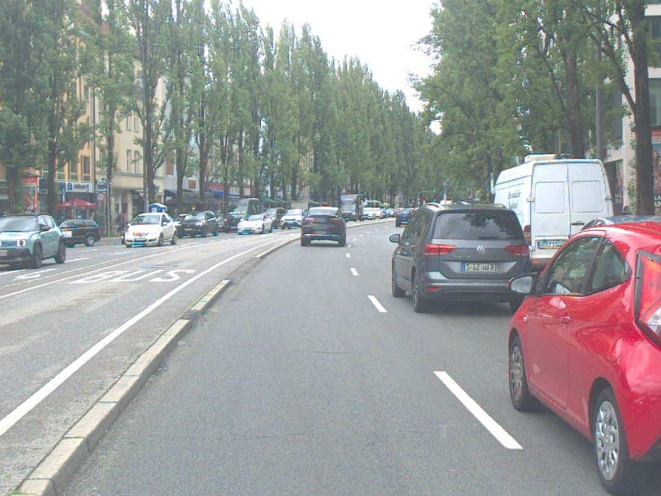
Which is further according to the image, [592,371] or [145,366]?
[145,366]

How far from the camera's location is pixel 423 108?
203 ft

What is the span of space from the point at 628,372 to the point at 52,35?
56985mm

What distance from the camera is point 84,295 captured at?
1693cm

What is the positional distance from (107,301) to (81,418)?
9.07 m

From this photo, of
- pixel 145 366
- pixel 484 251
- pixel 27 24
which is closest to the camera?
pixel 145 366

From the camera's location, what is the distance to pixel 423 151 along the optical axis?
6623 centimetres

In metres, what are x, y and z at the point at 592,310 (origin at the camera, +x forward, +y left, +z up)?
(6.11, -1.57, -0.36)

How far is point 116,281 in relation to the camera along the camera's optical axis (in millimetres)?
20025

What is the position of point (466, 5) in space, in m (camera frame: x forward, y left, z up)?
(44.91, -6.12, 10.34)

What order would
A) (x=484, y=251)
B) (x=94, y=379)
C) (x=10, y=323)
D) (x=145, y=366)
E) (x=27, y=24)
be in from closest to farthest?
(x=94, y=379) < (x=145, y=366) < (x=10, y=323) < (x=484, y=251) < (x=27, y=24)

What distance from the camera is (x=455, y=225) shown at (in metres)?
14.8

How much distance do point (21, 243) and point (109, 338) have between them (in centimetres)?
1941

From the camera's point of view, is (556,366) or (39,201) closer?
(556,366)

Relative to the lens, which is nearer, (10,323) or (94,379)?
(94,379)

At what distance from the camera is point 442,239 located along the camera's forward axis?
14.9 meters

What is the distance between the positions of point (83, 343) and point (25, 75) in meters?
50.0

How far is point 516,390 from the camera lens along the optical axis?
8685 mm

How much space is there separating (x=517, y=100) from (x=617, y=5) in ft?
24.2

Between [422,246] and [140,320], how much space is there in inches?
176

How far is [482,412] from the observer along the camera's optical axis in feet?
25.4

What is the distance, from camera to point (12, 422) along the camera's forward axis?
6.60 meters

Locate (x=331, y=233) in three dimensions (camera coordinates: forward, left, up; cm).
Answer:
(4186, -5, 56)
